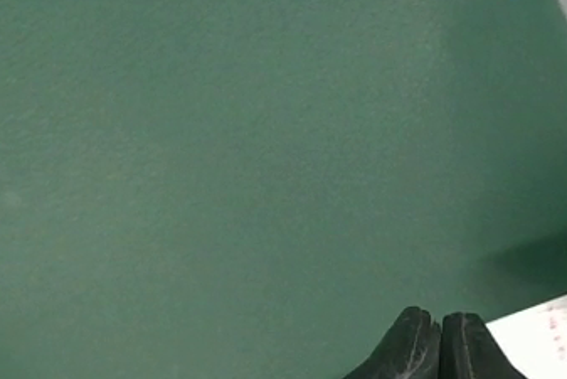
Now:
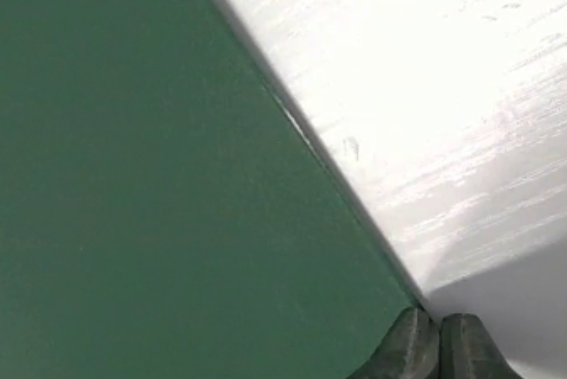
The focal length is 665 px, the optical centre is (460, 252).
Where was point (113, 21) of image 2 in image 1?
out of view
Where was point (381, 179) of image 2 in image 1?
out of view
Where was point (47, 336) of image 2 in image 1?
[113, 116]
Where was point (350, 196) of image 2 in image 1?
out of view
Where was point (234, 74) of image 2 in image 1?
out of view
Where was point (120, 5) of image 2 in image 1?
out of view
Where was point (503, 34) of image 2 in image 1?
out of view
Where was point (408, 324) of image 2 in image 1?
on the gripper
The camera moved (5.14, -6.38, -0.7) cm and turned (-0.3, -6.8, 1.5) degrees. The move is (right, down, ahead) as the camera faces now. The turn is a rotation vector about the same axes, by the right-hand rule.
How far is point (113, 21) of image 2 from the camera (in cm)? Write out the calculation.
In image 1: out of view, so can't triangulate
Depth ≈ 15.8 cm
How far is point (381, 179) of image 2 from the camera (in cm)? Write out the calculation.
In image 1: out of view, so can't triangulate
Depth ≈ 14.3 cm
